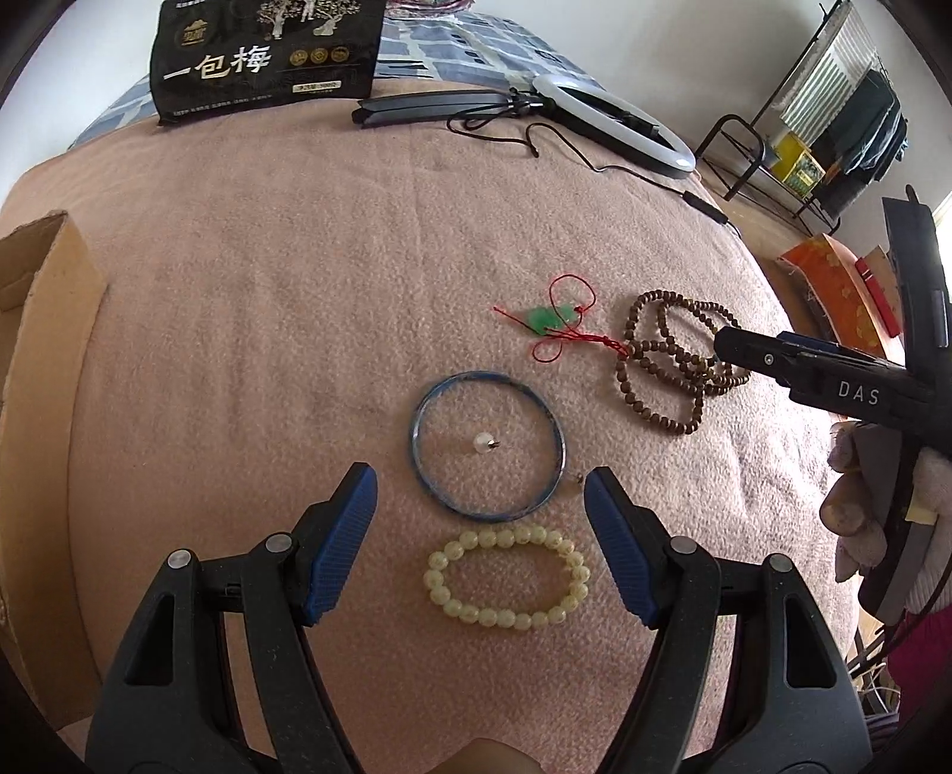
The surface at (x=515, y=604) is 0.0cm above the bed.
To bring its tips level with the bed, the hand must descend 2.2cm.
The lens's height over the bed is 15.0cm.
